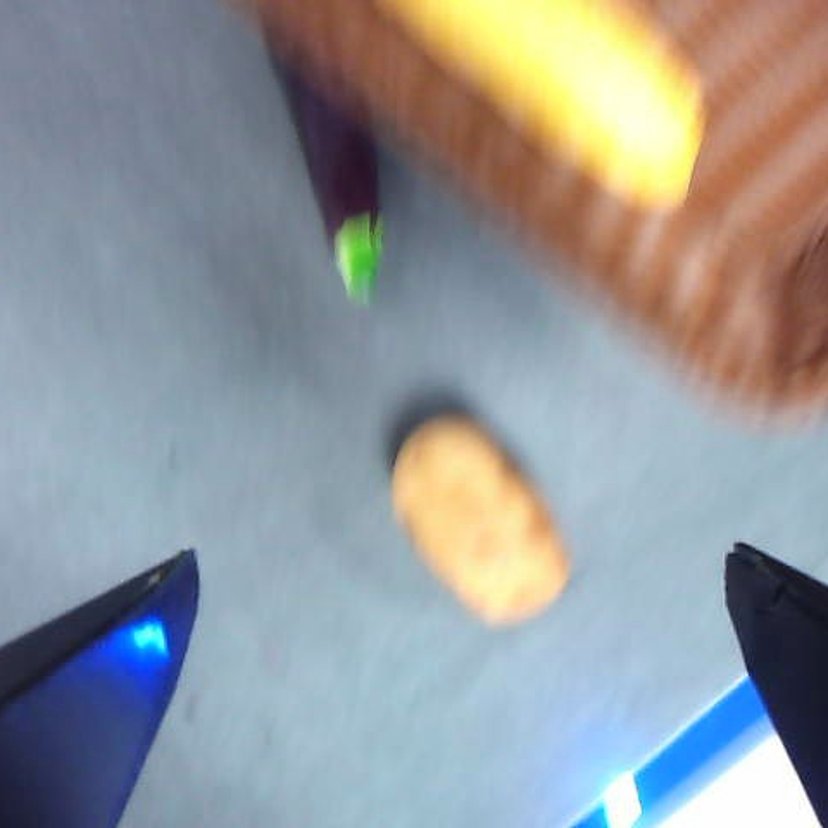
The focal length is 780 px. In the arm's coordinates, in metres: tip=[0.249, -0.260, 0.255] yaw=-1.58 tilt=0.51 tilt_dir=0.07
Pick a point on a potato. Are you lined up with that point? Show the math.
Potato: at (478, 544)
Where the gripper would land: (486, 552)
Error right in the image ≈ -0.004 m
Error up in the image ≈ 0.003 m
Image right, in the arm's axes = (cos(yaw), sin(yaw)) = (cos(-1.58), sin(-1.58)) = (-0.009, -1.000)
Image up, in the arm's axes = (-sin(yaw), cos(yaw)) = (1.000, -0.009)
Move = error right × image right + error up × image up = -0.004 × (-0.009, -1.000) + 0.003 × (1.000, -0.009) = (0.003, 0.004) m
Goal = tip + move = (0.249, -0.260) + (0.003, 0.004) = (0.252, -0.256) m
Length of the move = √(0.003² + 0.004²) = 0.005 m
Lined up (within 0.02 m)? 0.005 < 0.02, so yes
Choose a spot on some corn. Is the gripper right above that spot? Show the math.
Corn: at (564, 78)
Where the gripper would land: (486, 552)
Error right in the image ≈ 0.026 m
Error up in the image ≈ 0.135 m
Image right, in the arm's axes = (cos(yaw), sin(yaw)) = (cos(-1.58), sin(-1.58)) = (-0.009, -1.000)
Image up, in the arm's axes = (-sin(yaw), cos(yaw)) = (1.000, -0.009)
Move = error right × image right + error up × image up = 0.026 × (-0.009, -1.000) + 0.135 × (1.000, -0.009) = (0.135, -0.027) m
Goal = tip + move = (0.249, -0.260) + (0.135, -0.027) = (0.384, -0.287) m
Length of the move = √(0.135² + (-0.027)²) = 0.138 m
Lined up (within 0.02 m)? 0.138 ≥ 0.02, so no
